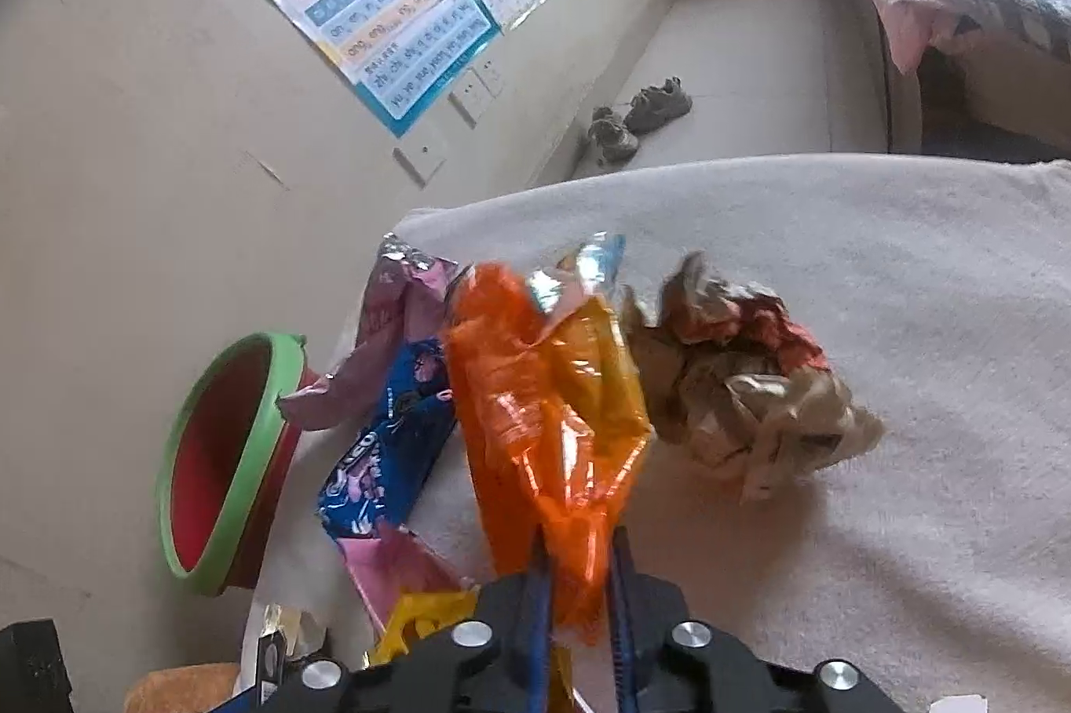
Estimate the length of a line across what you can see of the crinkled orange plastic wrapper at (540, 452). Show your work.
True size ~ 5.0 cm
Edge pixels: (469, 468), (651, 428)
Size in the image = sqrt((651 - 469)**2 + (468 - 428)**2) = 186 px
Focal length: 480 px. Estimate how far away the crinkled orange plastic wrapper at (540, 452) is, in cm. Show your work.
Distance = focal length * true size / size in the image = 480 * 5.0 / 186 = 12.9 cm
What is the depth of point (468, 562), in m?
0.215
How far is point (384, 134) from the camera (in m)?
0.615
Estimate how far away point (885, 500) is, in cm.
15.2
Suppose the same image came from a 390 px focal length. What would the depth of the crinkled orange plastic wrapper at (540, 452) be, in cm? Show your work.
Distance = focal length * true size / size in the image = 390 * 5.0 / 186 = 10.5 cm
